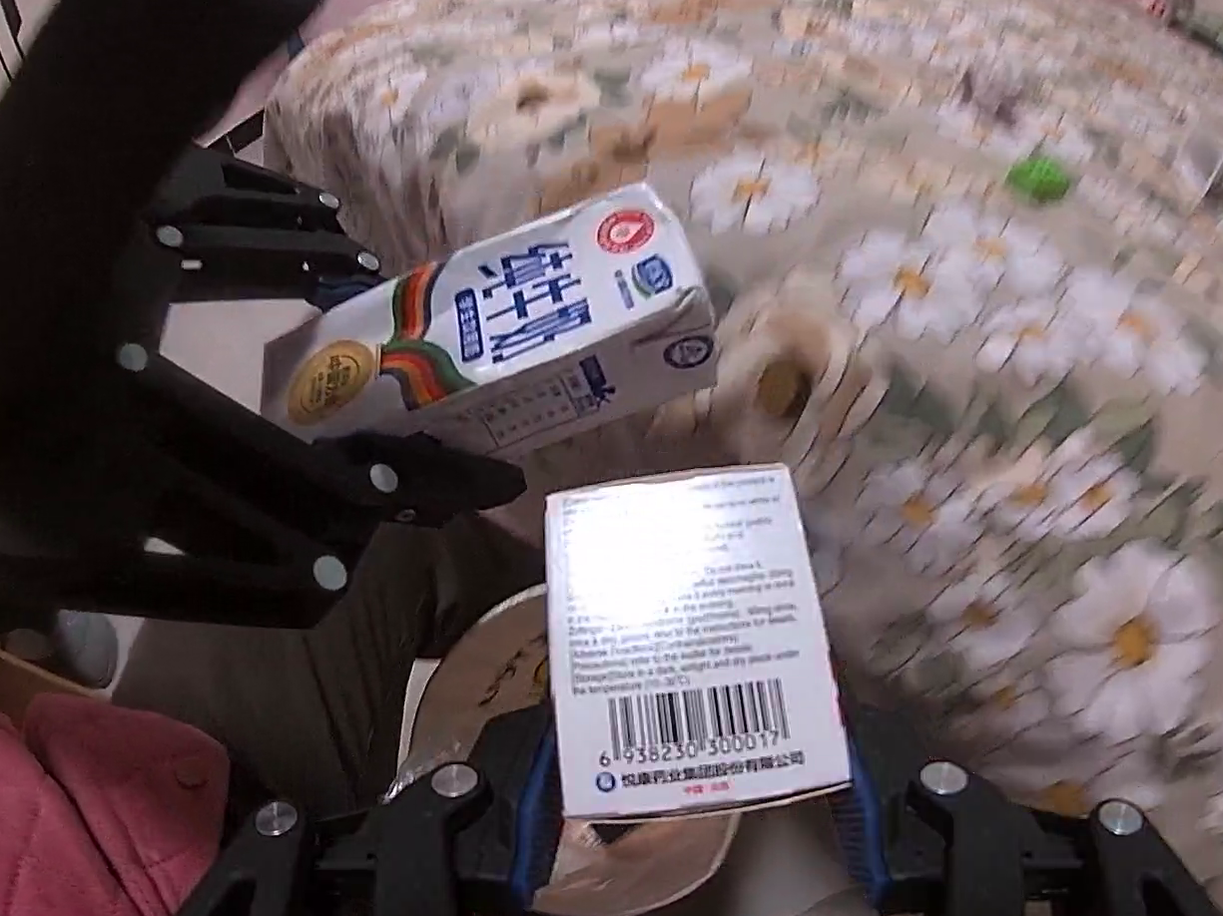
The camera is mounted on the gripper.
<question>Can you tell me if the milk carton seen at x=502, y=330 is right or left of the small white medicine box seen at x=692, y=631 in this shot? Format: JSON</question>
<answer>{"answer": "left"}</answer>
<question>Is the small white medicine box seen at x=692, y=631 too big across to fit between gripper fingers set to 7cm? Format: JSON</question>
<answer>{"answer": false}</answer>
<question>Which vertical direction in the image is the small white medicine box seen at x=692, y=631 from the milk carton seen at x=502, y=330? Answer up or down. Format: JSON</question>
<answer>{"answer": "down"}</answer>
